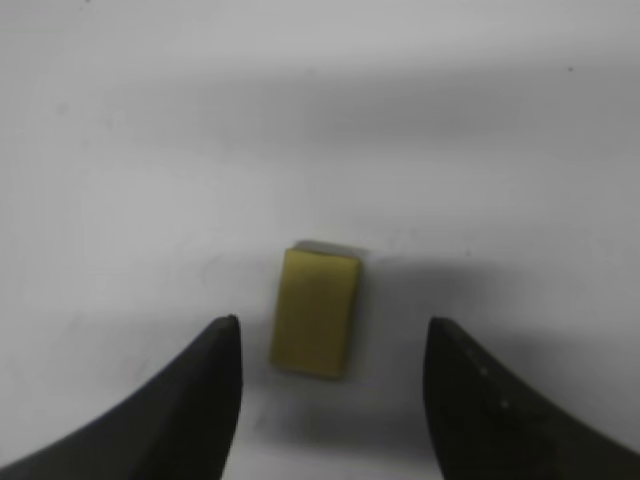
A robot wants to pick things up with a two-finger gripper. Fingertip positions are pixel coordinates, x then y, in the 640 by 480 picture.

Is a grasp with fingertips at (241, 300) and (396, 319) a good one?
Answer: Yes

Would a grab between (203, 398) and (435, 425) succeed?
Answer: No

